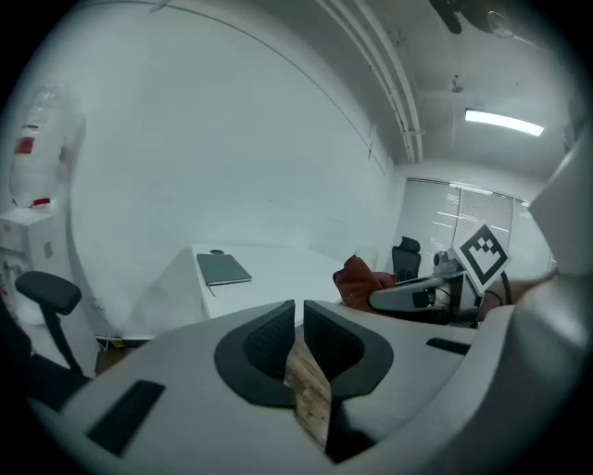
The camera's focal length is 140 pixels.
Query: Nearer to camera: the notebook at (223, 270), or pixel (397, 147)?
Result: The notebook at (223, 270).
Query: i need the depth for pixel (389, 138)
No need to be exact.
Result: Roughly 2.4 metres.
Query: Range to pixel (368, 126)? No need to be exact.
Result: Roughly 1.7 metres.
Query: Determine whether pixel (334, 162) or pixel (397, 161) is closer to the camera.
Result: Pixel (334, 162).
Query: what is distance between the notebook at (223, 270) and pixel (397, 147)
No need to be exact.
Result: Roughly 4.1 metres.
Query: Determine whether pixel (299, 248) is positioned farther from the camera than pixel (426, 254). Write 1 for yes and 0 for no.
Result: 0
